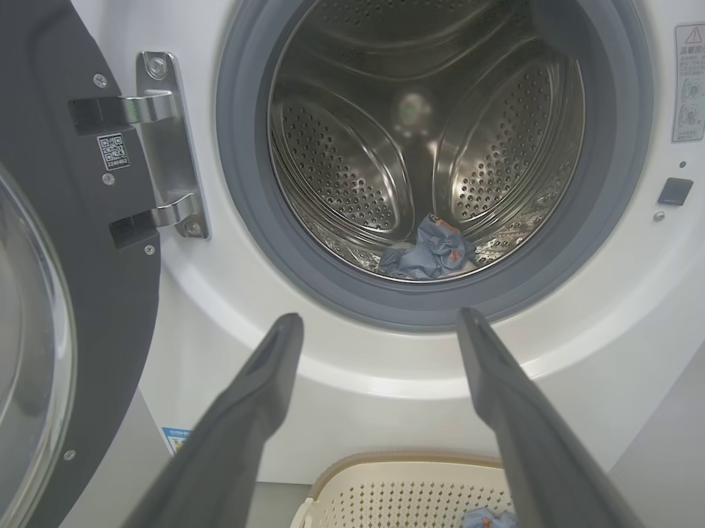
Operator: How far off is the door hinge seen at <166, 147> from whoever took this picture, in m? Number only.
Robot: 0.293
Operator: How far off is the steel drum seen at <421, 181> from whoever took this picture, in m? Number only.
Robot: 0.654
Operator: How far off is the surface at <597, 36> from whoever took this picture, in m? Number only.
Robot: 0.233
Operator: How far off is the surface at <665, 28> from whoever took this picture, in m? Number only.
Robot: 0.223
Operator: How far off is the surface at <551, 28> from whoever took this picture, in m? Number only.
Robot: 0.277
